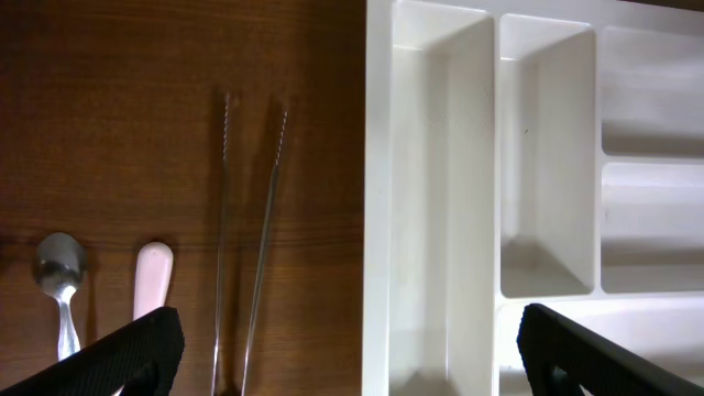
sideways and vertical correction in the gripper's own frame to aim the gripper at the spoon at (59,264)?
Left: 7.5 in and down: 2.6 in
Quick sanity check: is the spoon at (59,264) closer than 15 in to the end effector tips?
Yes
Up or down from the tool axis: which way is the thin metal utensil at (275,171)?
Down
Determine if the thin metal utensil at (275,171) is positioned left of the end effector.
Yes
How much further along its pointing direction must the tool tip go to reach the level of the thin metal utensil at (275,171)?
6.8 in
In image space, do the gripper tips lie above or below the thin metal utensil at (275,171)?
Below
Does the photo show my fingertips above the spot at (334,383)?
Yes
